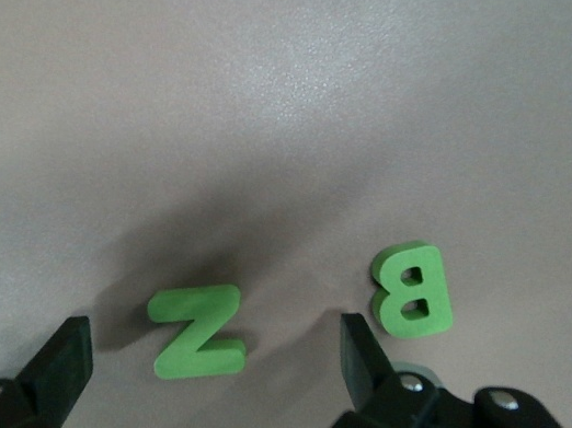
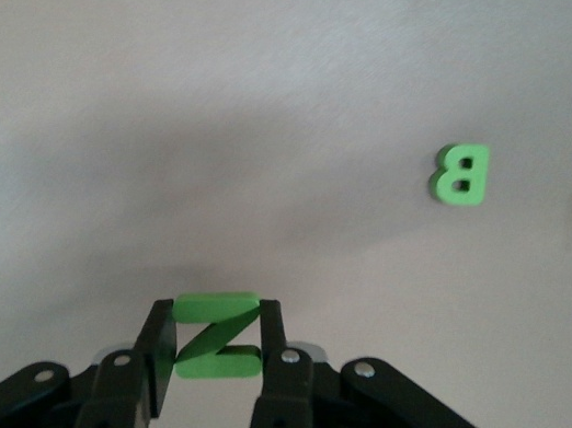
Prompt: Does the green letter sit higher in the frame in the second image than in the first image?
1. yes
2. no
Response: 1

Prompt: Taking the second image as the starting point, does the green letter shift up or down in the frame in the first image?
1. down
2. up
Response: 1

